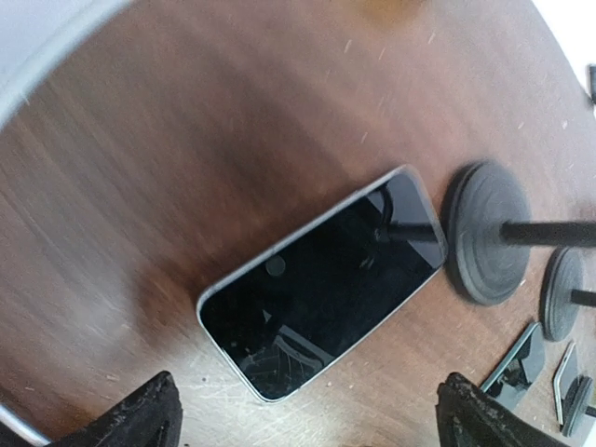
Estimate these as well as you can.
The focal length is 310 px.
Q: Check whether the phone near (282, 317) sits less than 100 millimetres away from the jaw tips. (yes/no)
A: Yes.
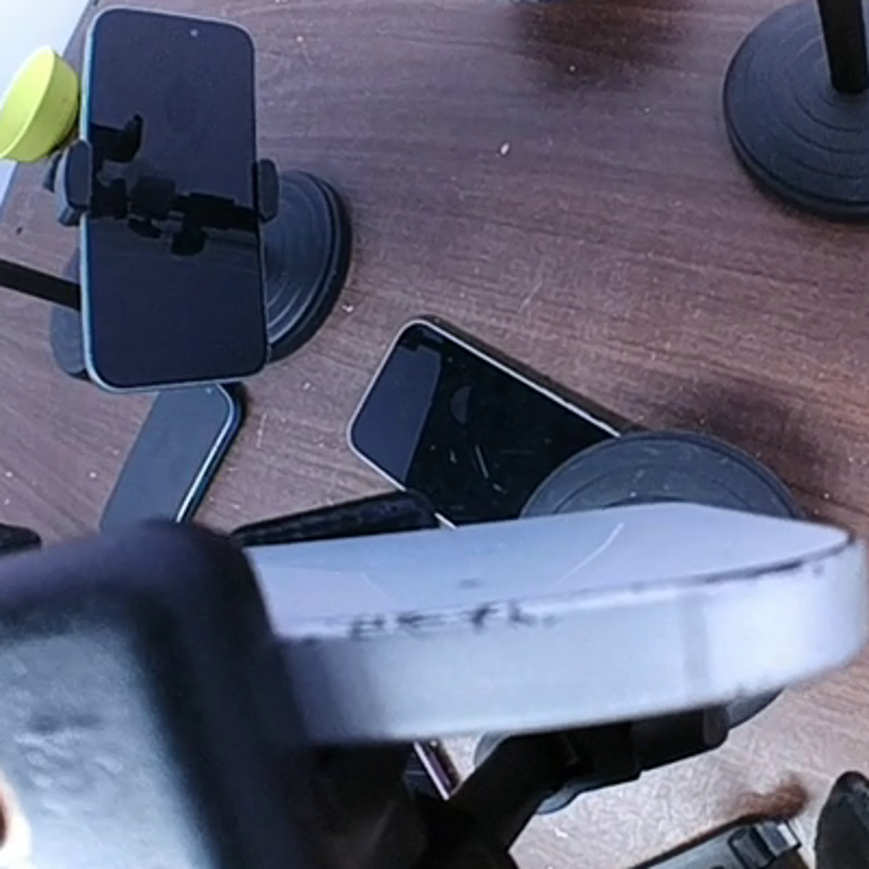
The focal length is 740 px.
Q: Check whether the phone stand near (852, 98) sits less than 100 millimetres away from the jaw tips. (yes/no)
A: No.
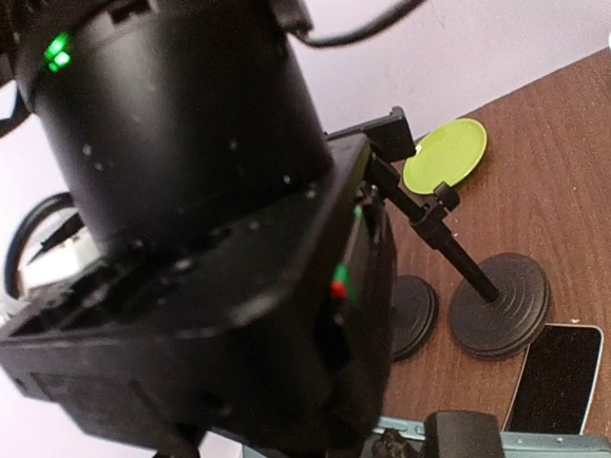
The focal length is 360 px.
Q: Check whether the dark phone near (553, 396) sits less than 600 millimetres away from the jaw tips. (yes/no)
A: Yes.
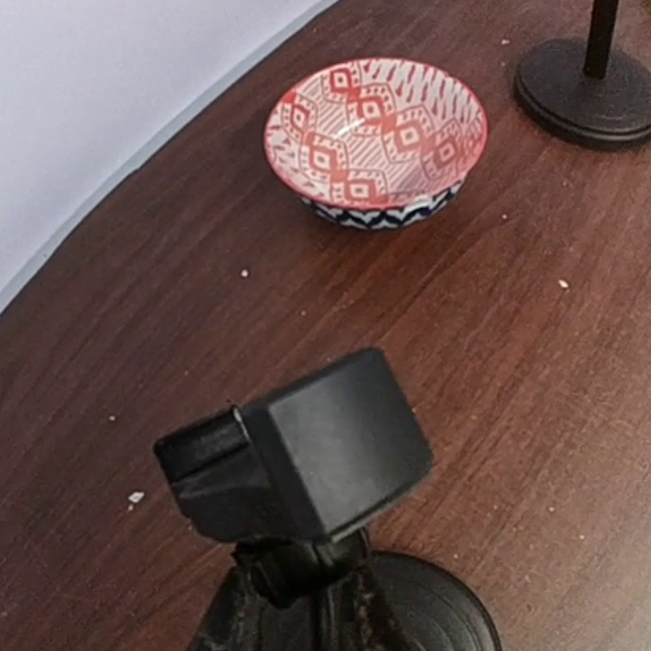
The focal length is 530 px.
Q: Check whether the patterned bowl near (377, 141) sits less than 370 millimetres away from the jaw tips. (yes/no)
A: Yes.
